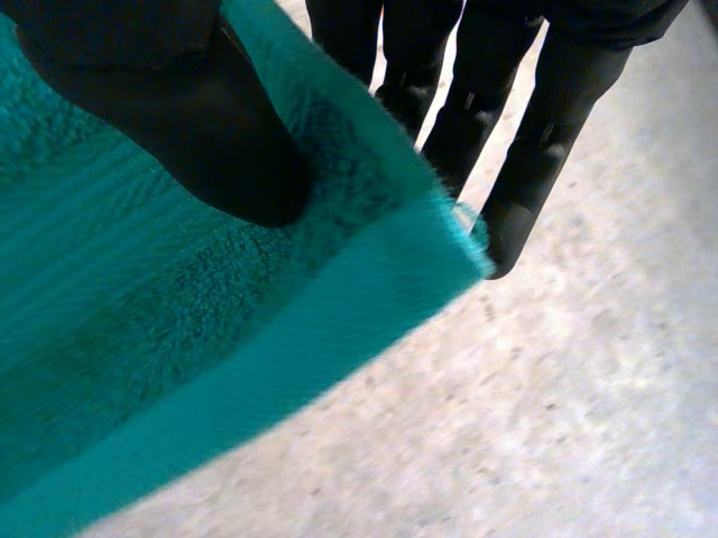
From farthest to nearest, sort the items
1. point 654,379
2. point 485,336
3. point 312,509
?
point 654,379 → point 485,336 → point 312,509

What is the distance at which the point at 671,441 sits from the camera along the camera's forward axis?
0.746 m

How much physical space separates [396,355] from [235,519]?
26.7cm

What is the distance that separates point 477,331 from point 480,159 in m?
0.272

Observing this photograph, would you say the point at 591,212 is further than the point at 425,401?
Yes

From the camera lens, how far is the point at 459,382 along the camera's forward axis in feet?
2.012

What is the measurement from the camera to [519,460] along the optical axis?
62.6 cm

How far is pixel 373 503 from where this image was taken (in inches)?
21.13

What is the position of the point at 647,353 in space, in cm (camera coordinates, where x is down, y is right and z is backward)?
(15.4, 51.1, -76.5)

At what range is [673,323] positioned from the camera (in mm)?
804

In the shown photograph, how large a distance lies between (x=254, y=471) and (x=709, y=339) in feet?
2.826

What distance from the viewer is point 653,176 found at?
33.89 inches

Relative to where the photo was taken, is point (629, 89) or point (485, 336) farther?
point (629, 89)

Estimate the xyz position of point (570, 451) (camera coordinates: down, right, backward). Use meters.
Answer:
(0.281, 0.326, -0.663)

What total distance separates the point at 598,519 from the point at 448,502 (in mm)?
268

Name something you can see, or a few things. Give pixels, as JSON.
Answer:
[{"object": "towel", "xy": [169, 337]}]

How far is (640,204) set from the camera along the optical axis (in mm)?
830

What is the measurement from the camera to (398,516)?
0.545 metres
